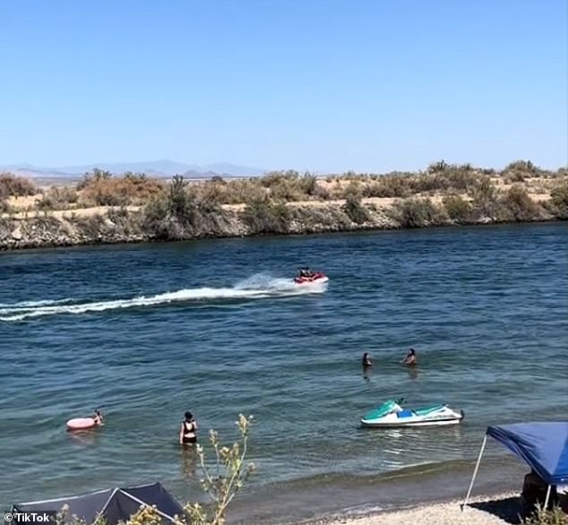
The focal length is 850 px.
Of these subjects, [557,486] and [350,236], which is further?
[350,236]

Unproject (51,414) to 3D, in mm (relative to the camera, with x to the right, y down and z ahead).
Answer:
(-7373, 4816, 26875)

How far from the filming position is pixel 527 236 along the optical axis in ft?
239

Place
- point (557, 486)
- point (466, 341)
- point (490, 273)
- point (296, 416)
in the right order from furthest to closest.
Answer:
point (490, 273) > point (466, 341) > point (296, 416) > point (557, 486)

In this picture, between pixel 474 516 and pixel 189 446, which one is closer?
pixel 474 516

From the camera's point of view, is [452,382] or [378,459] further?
[452,382]

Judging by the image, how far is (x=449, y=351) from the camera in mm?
33594

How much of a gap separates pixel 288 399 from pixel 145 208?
177 feet

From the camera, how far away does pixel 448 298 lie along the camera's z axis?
45.9 meters

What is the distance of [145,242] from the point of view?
76.0 m

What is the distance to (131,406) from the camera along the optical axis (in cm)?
2734

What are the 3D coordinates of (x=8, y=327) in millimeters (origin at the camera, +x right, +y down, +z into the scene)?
(-13614, 3210, 41875)

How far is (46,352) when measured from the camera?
36.5 metres

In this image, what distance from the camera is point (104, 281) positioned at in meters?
53.5

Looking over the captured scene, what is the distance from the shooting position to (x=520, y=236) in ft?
241

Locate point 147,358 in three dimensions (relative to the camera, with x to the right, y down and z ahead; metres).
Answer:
(-5.54, 3.91, 34.38)

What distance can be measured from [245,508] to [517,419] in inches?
379

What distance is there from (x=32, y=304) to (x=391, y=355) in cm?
2283

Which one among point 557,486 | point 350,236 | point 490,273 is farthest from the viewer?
point 350,236

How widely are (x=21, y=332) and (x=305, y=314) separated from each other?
1391 centimetres

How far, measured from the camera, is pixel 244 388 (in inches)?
1134

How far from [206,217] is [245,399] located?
173ft

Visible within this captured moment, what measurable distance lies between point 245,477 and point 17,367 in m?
27.4
